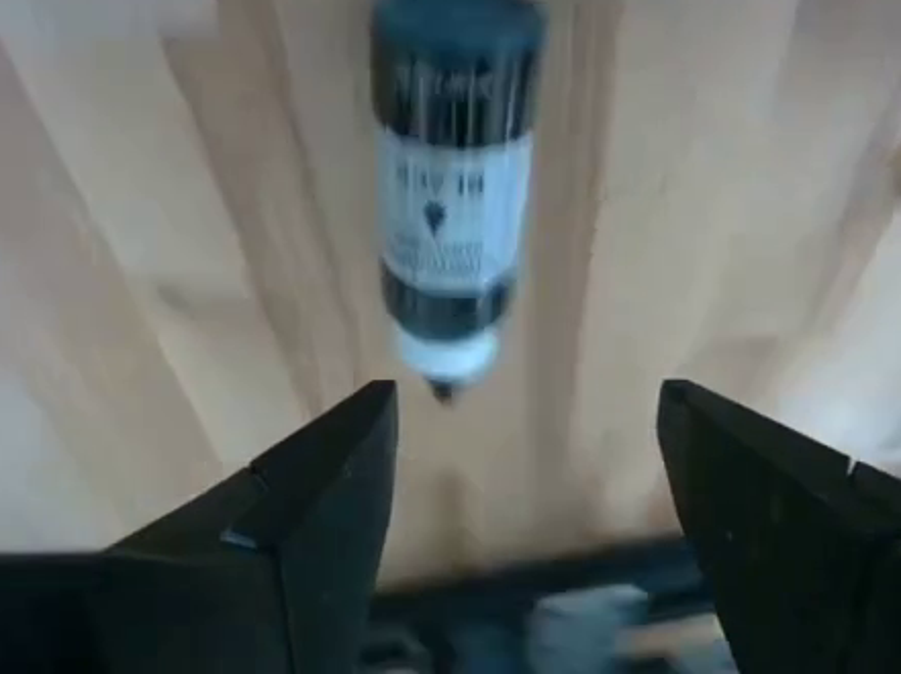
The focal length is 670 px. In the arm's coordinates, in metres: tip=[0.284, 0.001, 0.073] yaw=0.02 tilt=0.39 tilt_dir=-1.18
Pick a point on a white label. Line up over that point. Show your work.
White label: at (452, 205)
Spot straight below the gripper: (495, 233)
Offset right in the image ≈ -0.010 m
Offset up in the image ≈ 0.008 m
Image right, in the arm's axes = (cos(yaw), sin(yaw)) = (cos(0.02), sin(0.02)) = (1.000, 0.020)
Image up, in the arm's axes = (-sin(yaw), cos(yaw)) = (-0.020, 1.000)
Move = offset right * image right + offset up * image up = -0.010 * (1.000, 0.020) + 0.008 * (-0.020, 1.000) = (-0.010, 0.008) m
Target = tip + move = (0.284, 0.001) + (-0.010, 0.008) = (0.274, 0.009) m
Distance to move = sqrt((-0.010)^2 + 0.008^2) = 0.013 m
Lined up before the move (within 0.02 m)? 0.013 < 0.02, so yes
